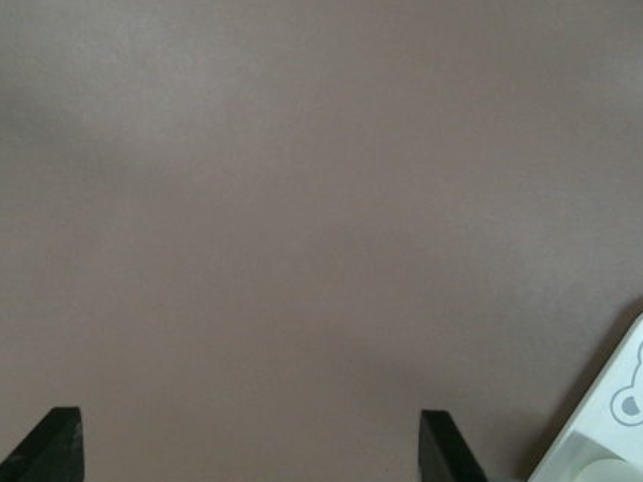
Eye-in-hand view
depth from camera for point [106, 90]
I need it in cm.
41.7
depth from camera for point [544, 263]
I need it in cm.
43.7
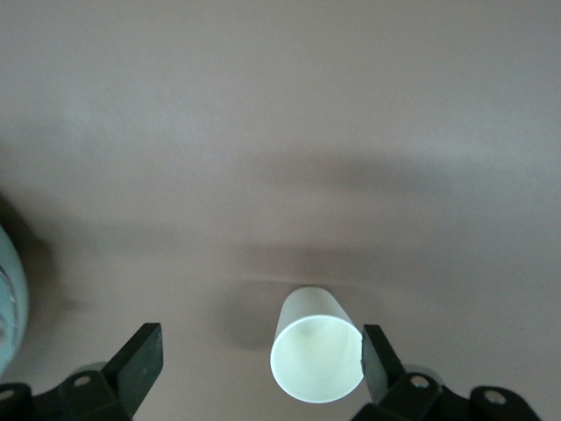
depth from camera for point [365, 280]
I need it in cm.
34.1
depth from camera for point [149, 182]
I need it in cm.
31.7
